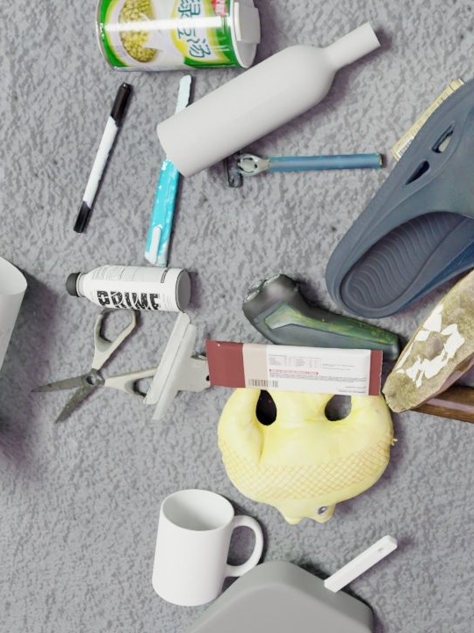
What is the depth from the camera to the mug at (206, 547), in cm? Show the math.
Edge pixels: (200, 489), (200, 605)
Real size across the line of sight ~ 12.0 cm
Apparent size = 605 - 489 = 116 px
Focal length ~ 810 px
Depth = focal length * real size / apparent size = 810 * 12.0 / 116 = 83.8 cm
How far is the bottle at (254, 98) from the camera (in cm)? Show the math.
Edge pixels: (167, 156), (375, 32)
Real size across the line of sight ~ 20.3 cm
Apparent size = sqrt((375 - 167)**2 + (156 - 32)**2) = 242 px
Depth = focal length * real size / apparent size = 810 * 20.3 / 242 = 67.9 cm
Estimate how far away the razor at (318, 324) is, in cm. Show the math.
Edge pixels: (252, 285), (392, 361)
Real size across the line of sight ~ 14.5 cm
Apparent size = sqrt((392 - 252)**2 + (361 - 285)**2) = 159 px
Depth = focal length * real size / apparent size = 810 * 14.5 / 159 = 73.9 cm
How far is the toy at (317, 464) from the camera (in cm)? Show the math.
Edge pixels: (217, 442), (395, 442)
Real size across the line of sight ~ 16.9 cm
Apparent size = 395 - 217 = 178 px
Depth = focal length * real size / apparent size = 810 * 16.9 / 178 = 76.9 cm
